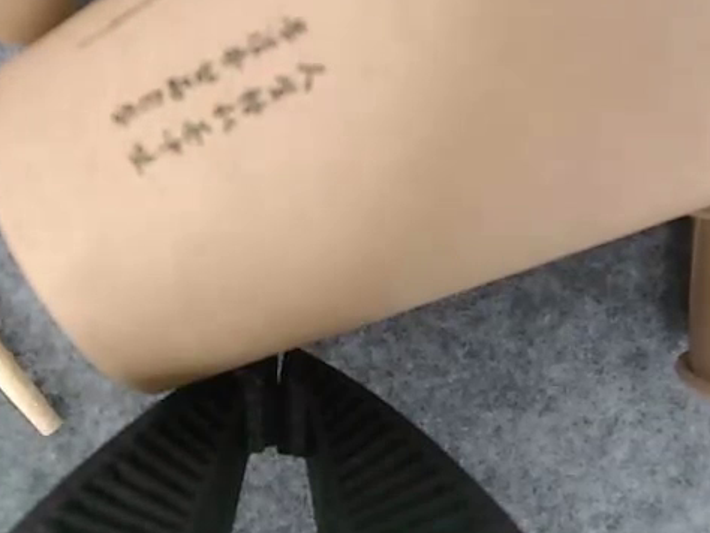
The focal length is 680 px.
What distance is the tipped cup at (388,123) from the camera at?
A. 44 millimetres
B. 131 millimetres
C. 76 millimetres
C. 76 millimetres
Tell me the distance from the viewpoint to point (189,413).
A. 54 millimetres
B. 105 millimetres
B. 105 millimetres
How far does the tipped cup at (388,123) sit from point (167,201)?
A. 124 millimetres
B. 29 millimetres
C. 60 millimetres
B. 29 millimetres
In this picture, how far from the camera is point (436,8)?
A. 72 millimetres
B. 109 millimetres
A. 72 millimetres
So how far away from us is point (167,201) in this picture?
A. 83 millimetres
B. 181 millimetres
A. 83 millimetres
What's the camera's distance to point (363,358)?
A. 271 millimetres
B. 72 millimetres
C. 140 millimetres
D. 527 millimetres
C. 140 millimetres
